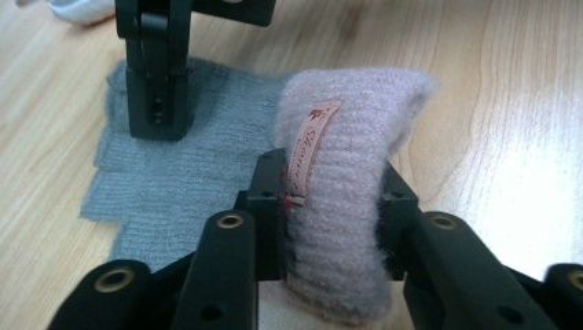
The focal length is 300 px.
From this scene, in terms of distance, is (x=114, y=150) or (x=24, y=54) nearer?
(x=114, y=150)

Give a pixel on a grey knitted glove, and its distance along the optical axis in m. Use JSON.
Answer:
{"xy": [158, 179], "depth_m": 0.142}

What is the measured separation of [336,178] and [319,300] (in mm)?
36

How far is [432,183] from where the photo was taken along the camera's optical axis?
120 mm

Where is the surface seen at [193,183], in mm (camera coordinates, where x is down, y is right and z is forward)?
(8, -44, 134)

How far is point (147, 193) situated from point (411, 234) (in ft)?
0.387

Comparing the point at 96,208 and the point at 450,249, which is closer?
the point at 450,249

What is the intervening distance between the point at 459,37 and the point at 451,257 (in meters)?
0.127

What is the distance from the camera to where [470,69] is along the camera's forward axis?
0.136 metres

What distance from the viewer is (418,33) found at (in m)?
0.152

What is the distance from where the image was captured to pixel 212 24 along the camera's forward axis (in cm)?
20.0

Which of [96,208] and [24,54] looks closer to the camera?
[96,208]

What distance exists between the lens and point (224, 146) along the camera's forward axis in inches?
5.46

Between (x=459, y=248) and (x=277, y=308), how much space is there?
6.5 cm

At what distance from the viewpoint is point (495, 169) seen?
0.380ft

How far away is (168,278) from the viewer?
0.064 m

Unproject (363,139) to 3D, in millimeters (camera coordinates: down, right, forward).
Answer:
(-7, 20, 85)

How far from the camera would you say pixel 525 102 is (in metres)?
0.123
